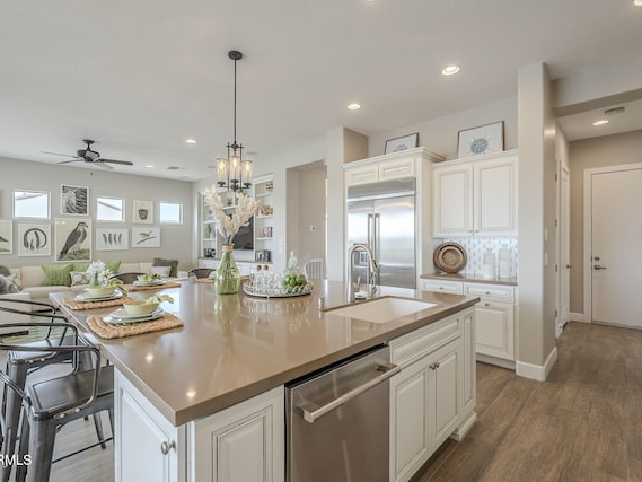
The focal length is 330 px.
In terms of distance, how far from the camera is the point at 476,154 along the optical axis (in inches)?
154

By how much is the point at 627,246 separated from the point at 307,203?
4.93 m

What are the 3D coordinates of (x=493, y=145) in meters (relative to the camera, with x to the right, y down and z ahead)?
(1.99, -1.11, 3.82)

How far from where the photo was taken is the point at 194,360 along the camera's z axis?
1016 millimetres

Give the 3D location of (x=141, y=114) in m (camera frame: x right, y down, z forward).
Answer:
(-2.25, -1.58, 4.01)

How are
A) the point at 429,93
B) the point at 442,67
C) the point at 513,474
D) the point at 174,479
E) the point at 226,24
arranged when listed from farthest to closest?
the point at 429,93, the point at 442,67, the point at 226,24, the point at 513,474, the point at 174,479

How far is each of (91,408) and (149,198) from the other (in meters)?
7.34

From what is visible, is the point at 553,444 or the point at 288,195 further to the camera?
the point at 288,195

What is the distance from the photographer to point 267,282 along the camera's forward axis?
2152 millimetres

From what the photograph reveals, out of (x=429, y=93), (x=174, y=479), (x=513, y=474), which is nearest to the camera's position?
(x=174, y=479)

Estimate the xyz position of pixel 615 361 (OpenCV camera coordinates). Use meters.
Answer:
(3.07, 1.26, 3.49)

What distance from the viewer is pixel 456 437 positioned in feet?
6.84

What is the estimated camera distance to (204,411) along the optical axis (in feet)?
2.51

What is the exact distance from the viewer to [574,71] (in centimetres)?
318

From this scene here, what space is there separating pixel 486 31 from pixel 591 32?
0.81 m

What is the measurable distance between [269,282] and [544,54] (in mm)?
3039

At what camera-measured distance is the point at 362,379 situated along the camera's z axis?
1.26 meters

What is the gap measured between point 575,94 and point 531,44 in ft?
3.00

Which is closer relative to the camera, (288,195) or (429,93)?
(429,93)

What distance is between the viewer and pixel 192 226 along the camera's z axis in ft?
27.7

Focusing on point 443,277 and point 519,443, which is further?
point 443,277

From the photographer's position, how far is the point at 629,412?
8.18 feet

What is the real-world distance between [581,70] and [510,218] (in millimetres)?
1490
